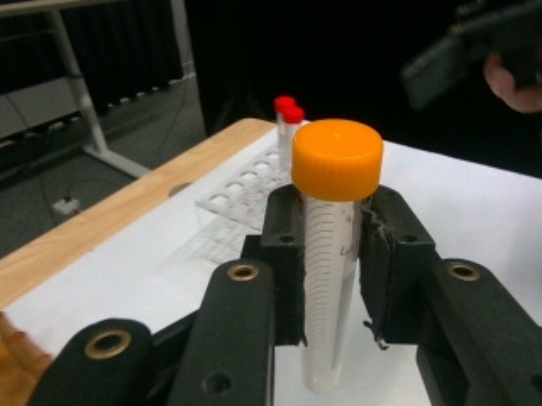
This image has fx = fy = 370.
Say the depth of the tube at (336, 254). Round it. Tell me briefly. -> Maybe 9 centimetres.
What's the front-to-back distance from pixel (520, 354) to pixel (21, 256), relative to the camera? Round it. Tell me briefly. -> 38 centimetres farther.
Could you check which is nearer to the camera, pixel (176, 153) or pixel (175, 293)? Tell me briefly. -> The nearer one is pixel (175, 293).
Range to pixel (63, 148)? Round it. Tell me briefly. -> The camera is 192 centimetres from pixel (63, 148).
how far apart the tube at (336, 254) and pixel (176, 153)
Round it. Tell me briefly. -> It's about 184 centimetres.
